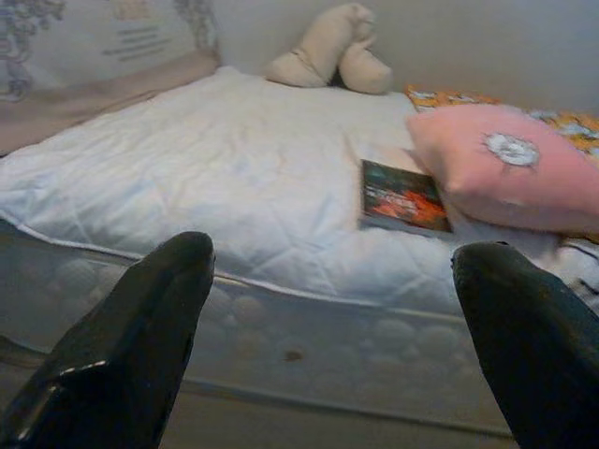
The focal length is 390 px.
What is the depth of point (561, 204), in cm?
50.4
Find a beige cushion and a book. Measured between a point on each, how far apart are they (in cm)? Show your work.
Beige cushion: at (100, 56), depth ≈ 90.9 cm
Book: at (400, 198), depth ≈ 61.4 cm
Gap across the image ≈ 73.4 cm
Depth gap = 90.9 - 61.4 = 29.5 cm
Straight-line distance = √(gap across the image² + depth gap²) = √(73.4² + 29.5²) = 79.1 cm
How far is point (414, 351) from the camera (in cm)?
55.9
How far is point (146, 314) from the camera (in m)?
0.064
